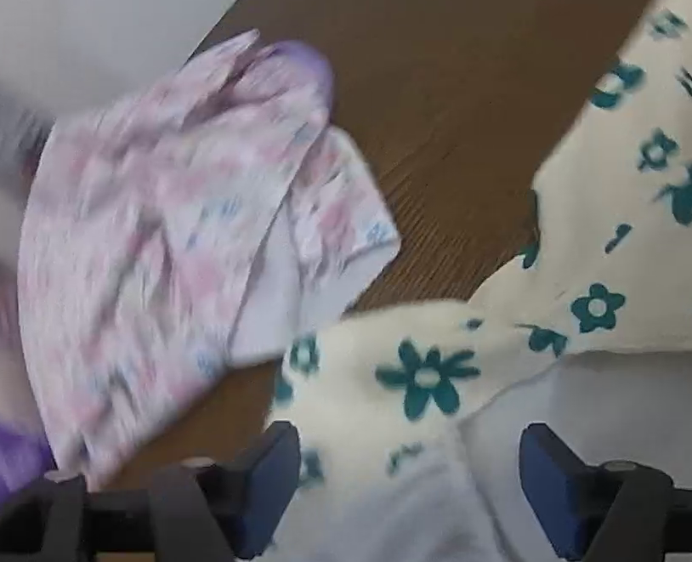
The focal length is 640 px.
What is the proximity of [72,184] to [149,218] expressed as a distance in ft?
0.43

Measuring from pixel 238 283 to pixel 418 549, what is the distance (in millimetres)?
136

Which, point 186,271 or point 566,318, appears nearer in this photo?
point 566,318

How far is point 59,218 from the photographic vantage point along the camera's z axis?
404 mm

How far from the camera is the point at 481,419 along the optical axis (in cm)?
19.7

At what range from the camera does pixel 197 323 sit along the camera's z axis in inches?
11.40

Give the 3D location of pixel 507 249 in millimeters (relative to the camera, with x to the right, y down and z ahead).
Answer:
(62, -12, 239)

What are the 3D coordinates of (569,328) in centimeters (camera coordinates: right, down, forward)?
(6.9, 1.5, 19.0)

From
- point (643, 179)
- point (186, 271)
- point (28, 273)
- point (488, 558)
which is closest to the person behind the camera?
point (488, 558)

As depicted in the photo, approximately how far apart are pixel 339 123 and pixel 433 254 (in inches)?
4.75

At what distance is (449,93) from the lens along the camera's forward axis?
0.30 metres

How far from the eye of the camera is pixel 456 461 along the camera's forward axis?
0.20m

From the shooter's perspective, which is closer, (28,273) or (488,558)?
(488,558)

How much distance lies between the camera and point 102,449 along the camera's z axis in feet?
1.06

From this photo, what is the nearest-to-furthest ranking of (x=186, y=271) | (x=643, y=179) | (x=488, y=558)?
(x=488, y=558)
(x=643, y=179)
(x=186, y=271)

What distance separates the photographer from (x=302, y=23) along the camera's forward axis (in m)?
0.45

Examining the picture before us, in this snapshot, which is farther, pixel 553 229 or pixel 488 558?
pixel 553 229

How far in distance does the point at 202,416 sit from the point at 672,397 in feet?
0.71

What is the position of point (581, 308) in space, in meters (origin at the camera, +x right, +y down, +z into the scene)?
(0.073, 0.008, 0.191)

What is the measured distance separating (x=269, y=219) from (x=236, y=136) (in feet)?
0.19

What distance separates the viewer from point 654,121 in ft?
0.67

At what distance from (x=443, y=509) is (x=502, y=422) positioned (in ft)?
0.11

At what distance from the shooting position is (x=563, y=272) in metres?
0.20
